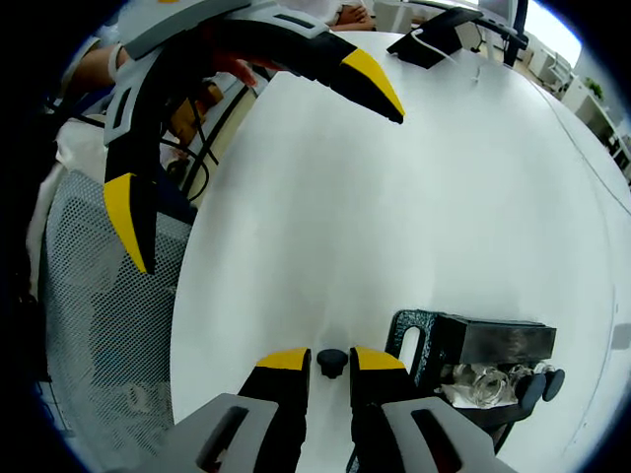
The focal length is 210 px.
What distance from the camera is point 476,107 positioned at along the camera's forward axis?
6.07 inches

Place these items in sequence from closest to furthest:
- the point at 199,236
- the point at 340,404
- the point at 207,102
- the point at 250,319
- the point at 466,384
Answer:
1. the point at 466,384
2. the point at 340,404
3. the point at 250,319
4. the point at 199,236
5. the point at 207,102

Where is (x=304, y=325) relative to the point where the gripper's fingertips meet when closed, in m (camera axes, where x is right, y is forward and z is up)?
(-0.019, 0.005, 0.012)

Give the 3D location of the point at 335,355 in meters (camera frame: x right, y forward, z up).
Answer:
(0.005, 0.116, -0.064)

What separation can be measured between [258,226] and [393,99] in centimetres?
12.7

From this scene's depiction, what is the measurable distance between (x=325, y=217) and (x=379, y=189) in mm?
44

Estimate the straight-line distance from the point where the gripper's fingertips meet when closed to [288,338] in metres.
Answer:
0.030

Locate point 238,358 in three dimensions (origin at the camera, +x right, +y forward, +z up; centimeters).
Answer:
(-6.6, 13.1, -8.1)

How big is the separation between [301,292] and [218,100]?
1777 mm

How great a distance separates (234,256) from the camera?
15.1 centimetres

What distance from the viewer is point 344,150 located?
15.9 cm

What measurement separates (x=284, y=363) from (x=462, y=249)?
133mm

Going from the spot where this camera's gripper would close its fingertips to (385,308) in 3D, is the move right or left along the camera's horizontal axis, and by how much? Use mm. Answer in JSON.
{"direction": "right", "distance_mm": 33}

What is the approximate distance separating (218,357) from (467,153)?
0.898 feet

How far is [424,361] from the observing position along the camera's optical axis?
10.6cm

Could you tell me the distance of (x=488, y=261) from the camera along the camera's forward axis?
11.9 cm

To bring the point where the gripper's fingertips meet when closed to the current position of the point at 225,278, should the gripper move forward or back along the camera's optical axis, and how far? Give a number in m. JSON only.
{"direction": "forward", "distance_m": 0.023}

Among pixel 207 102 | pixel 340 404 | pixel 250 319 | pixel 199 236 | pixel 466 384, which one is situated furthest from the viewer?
pixel 207 102

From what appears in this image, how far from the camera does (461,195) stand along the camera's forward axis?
0.440ft

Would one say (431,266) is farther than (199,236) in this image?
No

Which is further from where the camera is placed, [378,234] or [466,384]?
[378,234]

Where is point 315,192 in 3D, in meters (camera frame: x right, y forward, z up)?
(-0.009, 0.153, 0.044)

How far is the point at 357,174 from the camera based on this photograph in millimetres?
151

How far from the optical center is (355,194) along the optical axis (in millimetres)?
147

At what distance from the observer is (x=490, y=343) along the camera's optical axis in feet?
0.232

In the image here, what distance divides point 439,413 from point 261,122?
0.260m

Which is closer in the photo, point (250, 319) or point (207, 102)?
point (250, 319)
